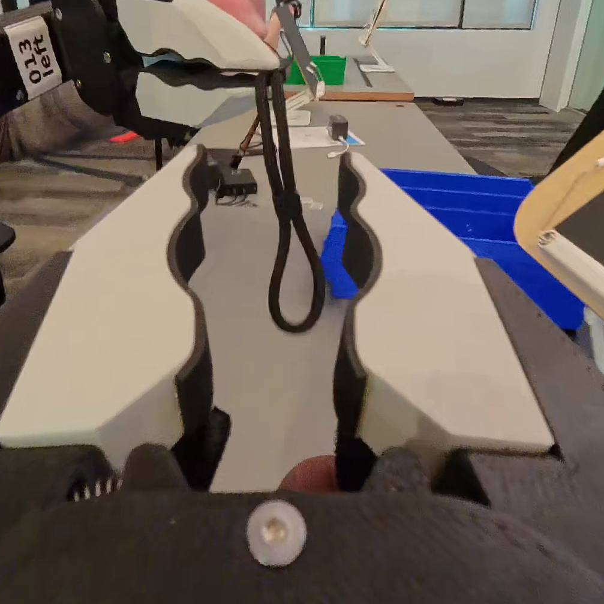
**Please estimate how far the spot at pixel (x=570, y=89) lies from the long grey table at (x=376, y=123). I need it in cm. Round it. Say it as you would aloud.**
Four hundred twenty centimetres

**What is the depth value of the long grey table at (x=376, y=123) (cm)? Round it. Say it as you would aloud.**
One hundred fifty-three centimetres

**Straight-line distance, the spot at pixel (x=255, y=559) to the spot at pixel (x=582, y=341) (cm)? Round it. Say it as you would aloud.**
Fifty-seven centimetres

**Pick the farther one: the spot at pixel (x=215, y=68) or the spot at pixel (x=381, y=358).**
The spot at pixel (x=215, y=68)

